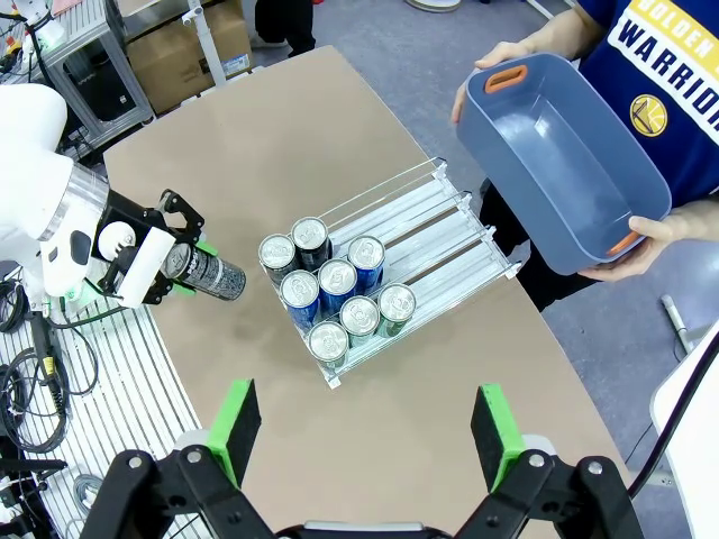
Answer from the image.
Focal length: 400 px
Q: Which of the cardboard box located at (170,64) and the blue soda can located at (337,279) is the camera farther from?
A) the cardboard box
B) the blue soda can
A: A
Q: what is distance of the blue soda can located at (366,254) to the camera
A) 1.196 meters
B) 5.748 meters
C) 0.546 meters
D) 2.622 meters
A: C
